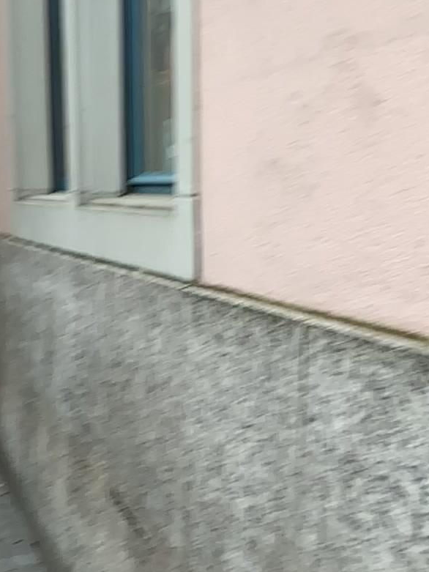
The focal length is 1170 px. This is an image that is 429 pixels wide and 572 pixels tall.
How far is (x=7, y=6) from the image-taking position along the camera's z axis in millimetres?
4419

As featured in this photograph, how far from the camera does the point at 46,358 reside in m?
3.43

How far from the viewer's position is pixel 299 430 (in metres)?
1.75

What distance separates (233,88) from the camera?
206cm

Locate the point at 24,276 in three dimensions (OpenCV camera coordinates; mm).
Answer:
(-609, -30, 3766)

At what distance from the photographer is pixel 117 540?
8.84 feet

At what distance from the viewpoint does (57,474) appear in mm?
3294

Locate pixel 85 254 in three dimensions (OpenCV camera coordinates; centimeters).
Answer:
(-33, -8, 298)

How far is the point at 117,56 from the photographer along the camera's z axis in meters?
3.39

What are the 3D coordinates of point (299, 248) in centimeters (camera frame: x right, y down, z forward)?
(13, -6, 181)

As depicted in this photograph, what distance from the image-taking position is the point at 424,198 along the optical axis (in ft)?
4.74

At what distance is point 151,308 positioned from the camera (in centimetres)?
246
